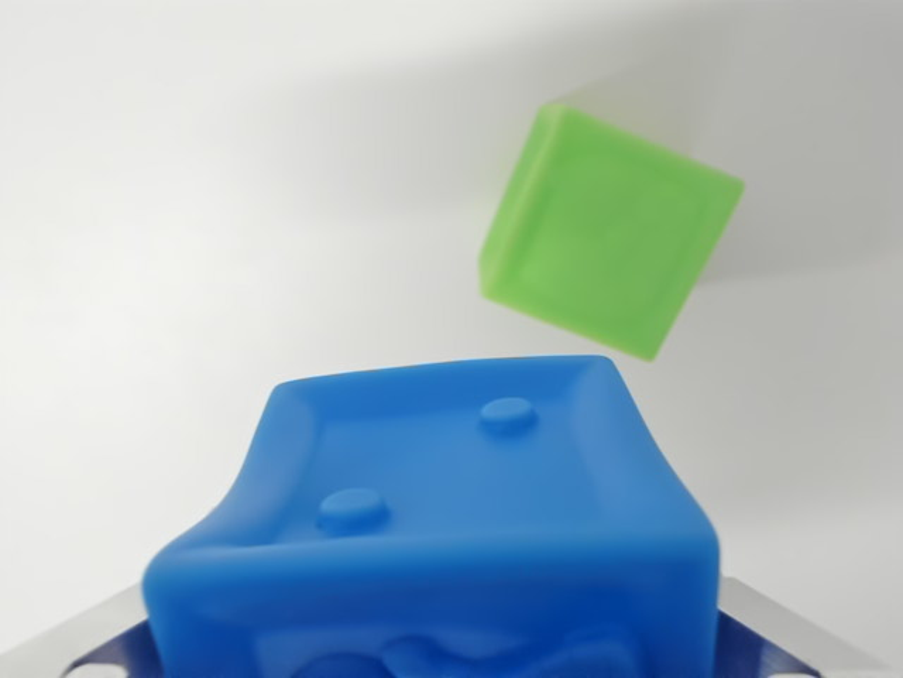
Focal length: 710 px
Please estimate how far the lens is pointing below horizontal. 74 deg
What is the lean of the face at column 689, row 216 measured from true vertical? 89 deg
